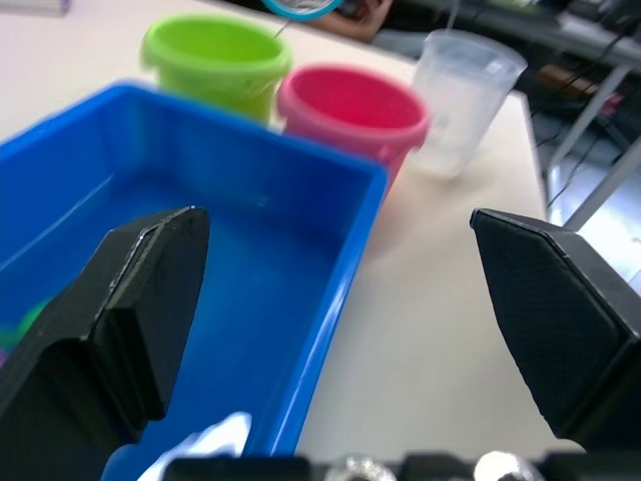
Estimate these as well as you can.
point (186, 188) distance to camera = 30.1 cm.
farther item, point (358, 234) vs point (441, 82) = Point (441, 82).
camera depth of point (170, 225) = 7.4 cm.
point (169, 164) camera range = 29.6 cm.
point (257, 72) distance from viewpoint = 30.6 cm.
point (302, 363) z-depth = 15.8 cm.
